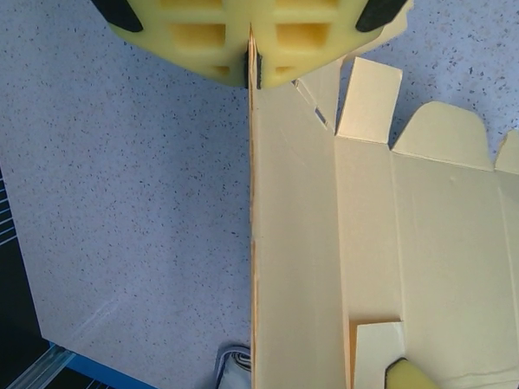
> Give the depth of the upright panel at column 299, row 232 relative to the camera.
120 mm
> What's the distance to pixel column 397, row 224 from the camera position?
188 mm
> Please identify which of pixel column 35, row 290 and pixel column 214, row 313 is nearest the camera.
pixel column 214, row 313
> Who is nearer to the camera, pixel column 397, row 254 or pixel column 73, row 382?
pixel column 397, row 254
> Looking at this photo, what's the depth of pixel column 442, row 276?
188 mm
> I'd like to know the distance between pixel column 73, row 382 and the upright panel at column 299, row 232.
817 mm
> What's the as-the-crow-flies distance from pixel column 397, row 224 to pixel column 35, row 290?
699 mm
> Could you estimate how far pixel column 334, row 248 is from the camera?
163 mm
